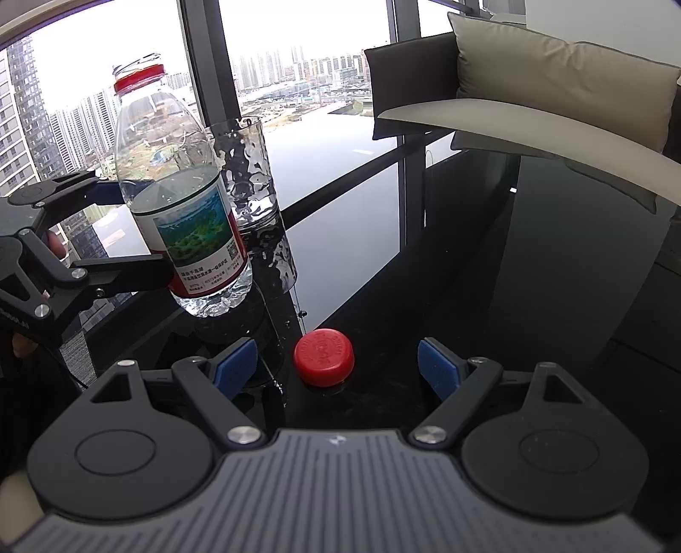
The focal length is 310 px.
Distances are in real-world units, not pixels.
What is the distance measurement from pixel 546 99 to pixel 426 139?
812mm

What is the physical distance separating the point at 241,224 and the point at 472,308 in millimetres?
221

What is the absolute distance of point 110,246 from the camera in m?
0.344

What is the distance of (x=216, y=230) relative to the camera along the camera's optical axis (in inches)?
7.21

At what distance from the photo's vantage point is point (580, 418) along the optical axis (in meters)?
0.051

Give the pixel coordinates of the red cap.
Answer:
[324, 357]

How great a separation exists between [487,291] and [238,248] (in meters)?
0.188

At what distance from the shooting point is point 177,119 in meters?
0.145

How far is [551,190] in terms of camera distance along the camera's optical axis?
1.153 feet

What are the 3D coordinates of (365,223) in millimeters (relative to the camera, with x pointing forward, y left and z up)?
(317, -27, 50)

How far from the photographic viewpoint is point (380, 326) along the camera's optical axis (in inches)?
8.47

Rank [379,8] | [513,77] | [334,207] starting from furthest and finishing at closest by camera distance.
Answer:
[379,8]
[513,77]
[334,207]

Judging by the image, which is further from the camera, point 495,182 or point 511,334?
point 495,182

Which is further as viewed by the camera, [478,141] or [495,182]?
[478,141]

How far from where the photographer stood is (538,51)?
0.763 metres

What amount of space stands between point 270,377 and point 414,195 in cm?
26.4

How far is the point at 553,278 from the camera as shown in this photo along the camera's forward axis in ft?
0.747

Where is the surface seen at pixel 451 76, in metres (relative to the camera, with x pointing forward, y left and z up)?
(1.084, -0.474, 0.829)
